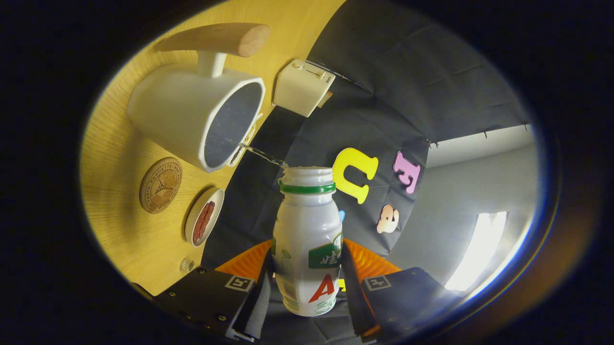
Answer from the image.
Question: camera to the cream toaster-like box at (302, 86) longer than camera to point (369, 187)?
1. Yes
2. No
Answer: 2

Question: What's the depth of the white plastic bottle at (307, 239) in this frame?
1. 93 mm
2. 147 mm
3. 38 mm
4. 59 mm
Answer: 1

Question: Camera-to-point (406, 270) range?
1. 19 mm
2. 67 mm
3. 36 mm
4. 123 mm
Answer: 2

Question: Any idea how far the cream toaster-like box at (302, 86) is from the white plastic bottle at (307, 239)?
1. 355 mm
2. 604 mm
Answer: 2

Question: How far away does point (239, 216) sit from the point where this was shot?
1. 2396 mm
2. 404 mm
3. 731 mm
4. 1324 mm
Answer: 3

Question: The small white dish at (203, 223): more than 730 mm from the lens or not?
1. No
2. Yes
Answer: 1

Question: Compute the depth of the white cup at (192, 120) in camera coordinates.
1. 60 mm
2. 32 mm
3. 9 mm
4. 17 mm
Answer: 1

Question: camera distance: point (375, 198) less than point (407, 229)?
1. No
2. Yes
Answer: 2

